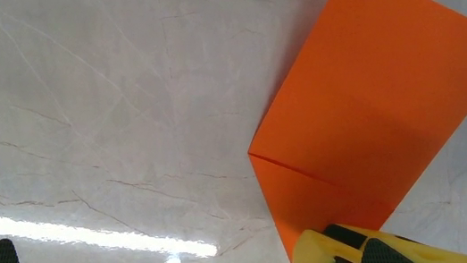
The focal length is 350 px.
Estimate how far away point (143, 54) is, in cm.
15.7
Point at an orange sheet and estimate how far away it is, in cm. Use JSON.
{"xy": [378, 89], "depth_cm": 18.7}
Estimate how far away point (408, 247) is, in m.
0.081
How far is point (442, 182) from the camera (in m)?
0.250
